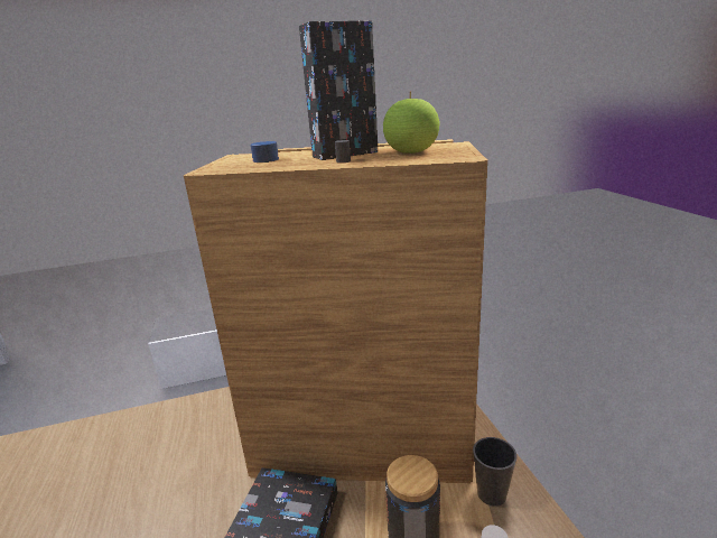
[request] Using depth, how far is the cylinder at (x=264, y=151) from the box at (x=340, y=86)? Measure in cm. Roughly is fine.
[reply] 15
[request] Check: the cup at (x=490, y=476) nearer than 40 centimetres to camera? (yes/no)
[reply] no
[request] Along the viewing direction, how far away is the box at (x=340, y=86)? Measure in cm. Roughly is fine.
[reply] 64
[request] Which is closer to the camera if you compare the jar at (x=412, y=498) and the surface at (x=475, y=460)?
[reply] jar at (x=412, y=498)
